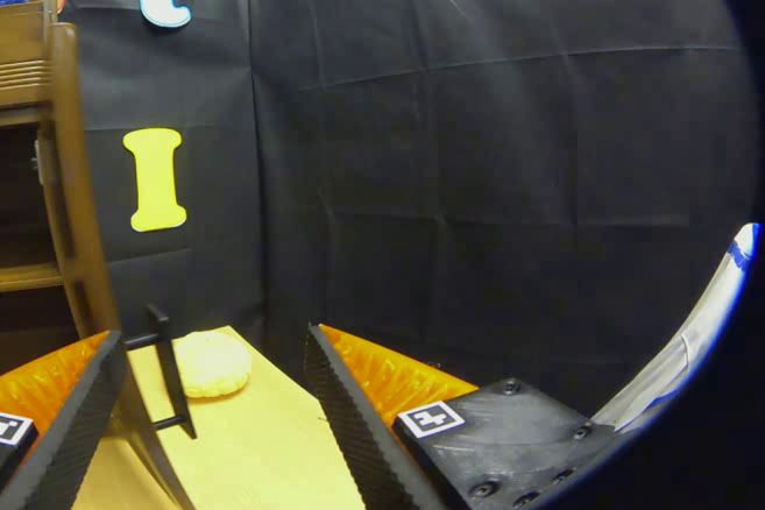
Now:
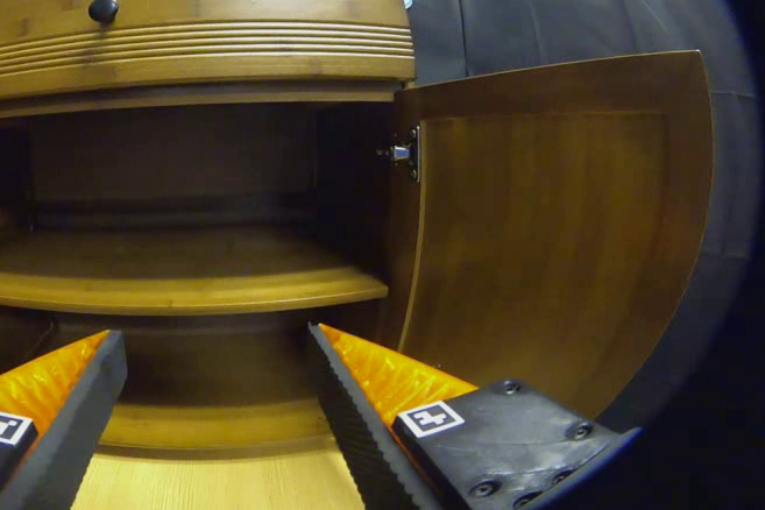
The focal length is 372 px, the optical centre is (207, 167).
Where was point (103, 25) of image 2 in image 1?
out of view
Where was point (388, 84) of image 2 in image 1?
[27, 108]
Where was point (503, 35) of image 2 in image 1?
[287, 39]
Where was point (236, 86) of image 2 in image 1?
out of view
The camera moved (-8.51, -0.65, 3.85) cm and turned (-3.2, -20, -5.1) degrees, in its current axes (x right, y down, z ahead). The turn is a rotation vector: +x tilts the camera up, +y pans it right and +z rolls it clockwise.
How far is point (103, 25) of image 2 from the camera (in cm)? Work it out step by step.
Same point in image 1: out of view, so can't triangulate
Depth by eye ≈ 11.4 cm
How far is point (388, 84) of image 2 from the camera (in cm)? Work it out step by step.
Same point in image 1: (27, 108)
Lens distortion: too large to triangulate
Depth by eye ≈ 12.1 cm
